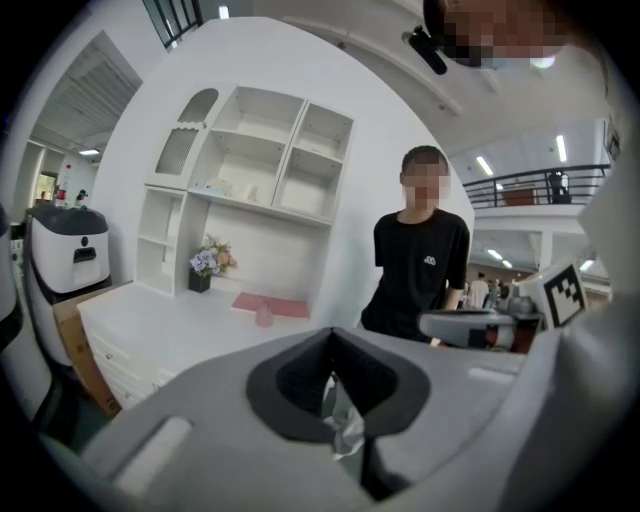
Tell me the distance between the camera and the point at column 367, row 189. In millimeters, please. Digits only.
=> 1048
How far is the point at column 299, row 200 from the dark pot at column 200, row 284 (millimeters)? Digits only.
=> 782
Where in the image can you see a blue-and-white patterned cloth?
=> Can't see any blue-and-white patterned cloth.
